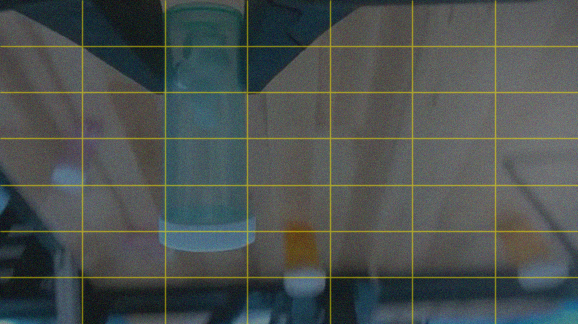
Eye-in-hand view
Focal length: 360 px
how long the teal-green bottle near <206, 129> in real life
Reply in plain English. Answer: The estimated length of the teal-green bottle near <206, 129> is 6.6 cm.
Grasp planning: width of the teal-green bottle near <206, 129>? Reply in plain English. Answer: In reality, the teal-green bottle near <206, 129> is 2.3 cm wide.
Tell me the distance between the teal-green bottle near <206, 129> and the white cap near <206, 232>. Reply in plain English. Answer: The direct distance between the teal-green bottle near <206, 129> and the white cap near <206, 232> works out to 2.7 cm.
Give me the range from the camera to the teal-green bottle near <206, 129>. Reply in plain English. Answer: The photo places the teal-green bottle near <206, 129> at a depth of 9.6 cm.
